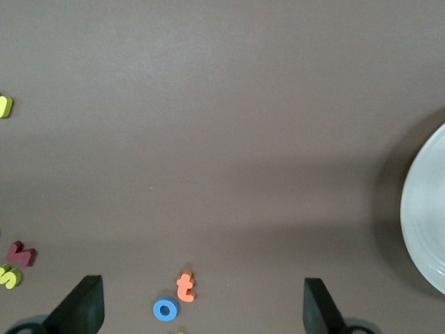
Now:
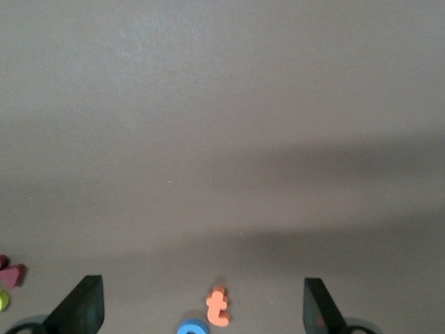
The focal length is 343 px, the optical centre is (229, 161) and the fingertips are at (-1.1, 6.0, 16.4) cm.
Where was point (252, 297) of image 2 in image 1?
[213, 279]
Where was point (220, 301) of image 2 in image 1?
[187, 282]
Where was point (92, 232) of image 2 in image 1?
[89, 225]
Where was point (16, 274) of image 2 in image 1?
[28, 256]
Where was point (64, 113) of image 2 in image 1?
[72, 132]
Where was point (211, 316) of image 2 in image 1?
[180, 294]
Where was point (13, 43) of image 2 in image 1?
[36, 78]
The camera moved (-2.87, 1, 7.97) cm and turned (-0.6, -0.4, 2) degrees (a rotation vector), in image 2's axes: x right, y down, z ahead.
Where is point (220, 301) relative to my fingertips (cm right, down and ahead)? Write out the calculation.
Same point in image 1: (187, 282)
Lens distortion: small
Without the rotation = (187, 282) rotated by (0.6, 0.4, -2) degrees = (194, 279)
Disparity in x = 194 - 220 = -26 px
Pixels from centre = 194 - 229 = -35 px
Depth = (focal length × move right - pixels from centre × move ahead) / disparity = (343 × (-2.87) - (-35) × 7.97) / (-26) = (-984.41 - (-278.95)) / (-26) = -705.46 / (-26) = 27.1 cm
Right of the camera = (x - centre x) × depth / focal length = (220 - 229) × 27.1 / 343 = -0.7 cm
Down from the camera = (y - centre y) × depth / focal length = (301 - 161) × 27.1 / 343 = 11.1 cm
Offset = (right, down, depth) - fingertips = (-0.7, 11.1, 27.1) - (-1.1, 6.0, 16.4) = (0.4, 5.1, 10.7) cm
Between the fingers? no
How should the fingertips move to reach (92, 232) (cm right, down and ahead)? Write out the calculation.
Same point in image 1: (89, 225)
Lens distortion: small
Without the rotation = (89, 225) rotated by (0.6, 0.4, -2) degrees = (94, 226)
Disparity in y = 226 - 232 = -6 px, too small to triangulate
Depth by eye ≈ 27.7 cm
Right of the camera = (x - centre x) × depth / focal length = (92 - 229) × 27.7 / 343 = -11.1 cm
Down from the camera = (y - centre y) × depth / focal length = (232 - 161) × 27.7 / 343 = 5.7 cm
Offset = (right, down, depth) - fingertips = (-11.1, 5.7, 27.7) - (-1.1, 6.0, 16.4) = (-10.0, -0.3, 11.3) cm
Between the fingers? no
